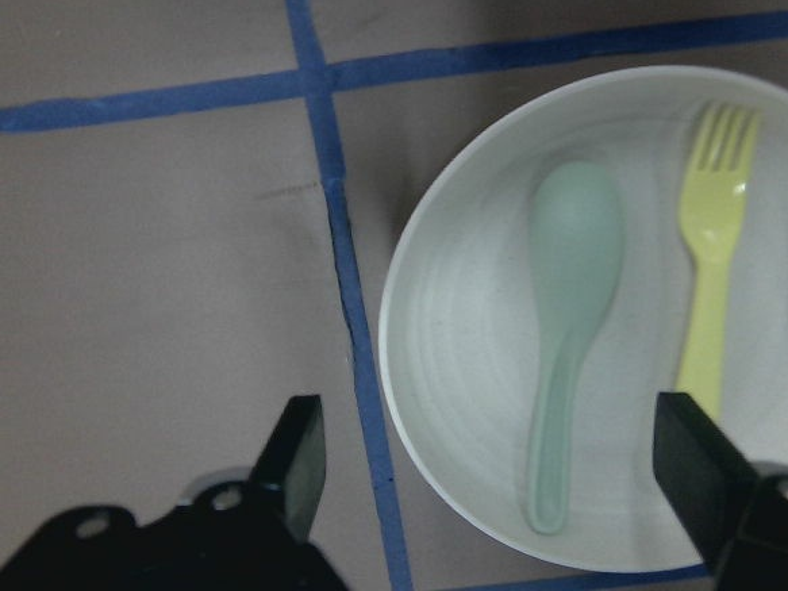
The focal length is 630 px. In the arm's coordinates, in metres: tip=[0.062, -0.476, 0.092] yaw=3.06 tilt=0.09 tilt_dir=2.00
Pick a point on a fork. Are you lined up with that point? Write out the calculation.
Fork: at (710, 279)
Spot straight below the gripper: (467, 296)
Error right in the image ≈ 0.091 m
Error up in the image ≈ 0.008 m
Image right, in the arm's axes = (cos(yaw), sin(yaw)) = (cos(3.06), sin(3.06)) = (-0.997, 0.082)
Image up, in the arm's axes = (-sin(yaw), cos(yaw)) = (-0.082, -0.997)
Move = error right × image right + error up × image up = 0.091 × (-0.997, 0.082) + 0.008 × (-0.082, -0.997) = (-0.091, -0.001) m
Goal = tip + move = (0.062, -0.476) + (-0.091, -0.001) = (-0.029, -0.477) m
Length of the move = √((-0.091)² + (-0.001)²) = 0.091 m
Lined up (within 0.02 m)? 0.091 ≥ 0.02, so no
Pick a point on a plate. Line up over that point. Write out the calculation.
Plate: at (460, 348)
Spot straight below the gripper: (467, 296)
Error right in the image ≈ -0.003 m
Error up in the image ≈ -0.021 m
Image right, in the arm's axes = (cos(yaw), sin(yaw)) = (cos(3.06), sin(3.06)) = (-0.997, 0.082)
Image up, in the arm's axes = (-sin(yaw), cos(yaw)) = (-0.082, -0.997)
Move = error right × image right + error up × image up = -0.003 × (-0.997, 0.082) + (-0.021) × (-0.082, -0.997) = (0.005, 0.021) m
Goal = tip + move = (0.062, -0.476) + (0.005, 0.021) = (0.067, -0.455) m
Length of the move = √(0.005² + 0.021²) = 0.022 m
Lined up to begin with (within 0.02 m)? 0.022 ≥ 0.02, so no
